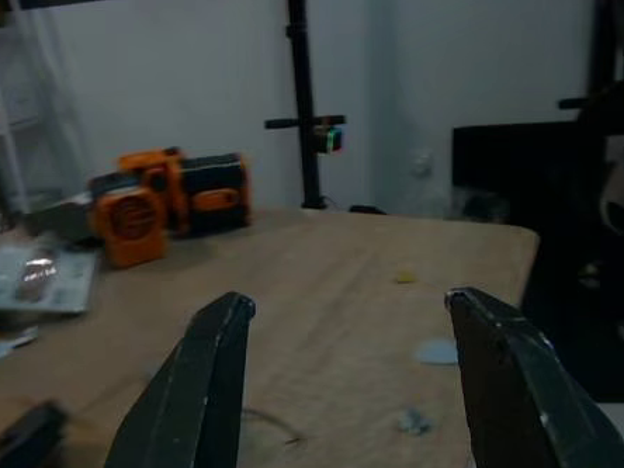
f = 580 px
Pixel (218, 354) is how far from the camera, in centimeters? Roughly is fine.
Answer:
8 cm
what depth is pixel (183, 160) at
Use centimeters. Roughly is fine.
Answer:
66 cm
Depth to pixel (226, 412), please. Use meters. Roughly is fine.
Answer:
0.08 m
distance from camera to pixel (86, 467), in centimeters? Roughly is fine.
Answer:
32 cm
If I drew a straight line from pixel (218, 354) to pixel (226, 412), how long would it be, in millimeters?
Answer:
9 mm
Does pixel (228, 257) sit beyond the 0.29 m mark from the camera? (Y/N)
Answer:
Y
